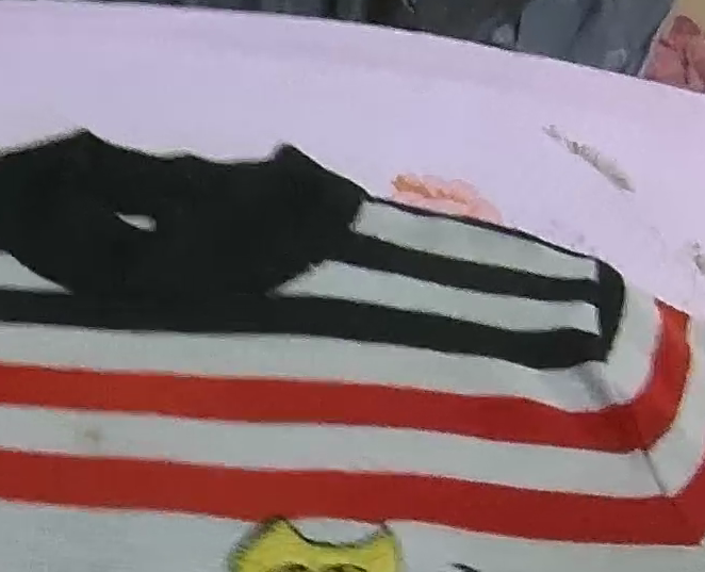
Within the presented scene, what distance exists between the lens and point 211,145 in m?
0.38

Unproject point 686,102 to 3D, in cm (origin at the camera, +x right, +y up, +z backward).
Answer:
(26.0, 15.0, -57.1)

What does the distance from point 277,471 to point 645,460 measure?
0.14 m

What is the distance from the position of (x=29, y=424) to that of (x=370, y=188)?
8.07 inches

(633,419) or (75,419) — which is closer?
(75,419)

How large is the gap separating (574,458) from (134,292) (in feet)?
0.55

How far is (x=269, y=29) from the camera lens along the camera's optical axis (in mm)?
503

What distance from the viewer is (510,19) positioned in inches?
58.74

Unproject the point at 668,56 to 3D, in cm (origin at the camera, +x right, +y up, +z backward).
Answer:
(67.4, 50.1, -154.9)

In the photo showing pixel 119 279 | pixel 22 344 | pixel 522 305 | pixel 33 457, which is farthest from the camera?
pixel 522 305

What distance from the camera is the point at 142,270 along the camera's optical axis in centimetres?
29.5

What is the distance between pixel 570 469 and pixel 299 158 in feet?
0.60

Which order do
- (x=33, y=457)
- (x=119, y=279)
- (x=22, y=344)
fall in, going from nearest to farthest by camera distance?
(x=33, y=457) < (x=22, y=344) < (x=119, y=279)

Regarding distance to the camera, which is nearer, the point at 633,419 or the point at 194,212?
the point at 633,419

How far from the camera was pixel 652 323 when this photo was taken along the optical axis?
336 mm

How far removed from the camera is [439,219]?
356mm

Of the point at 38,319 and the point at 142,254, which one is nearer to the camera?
the point at 38,319

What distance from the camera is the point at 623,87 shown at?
55.5 cm

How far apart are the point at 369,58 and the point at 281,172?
175 mm

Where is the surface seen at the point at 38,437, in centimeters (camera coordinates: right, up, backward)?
(-9.6, -4.5, -22.9)

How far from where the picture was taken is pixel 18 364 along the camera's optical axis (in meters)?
0.25

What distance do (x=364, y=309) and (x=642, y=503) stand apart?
0.12 metres

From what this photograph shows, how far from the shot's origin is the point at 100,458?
0.753 feet
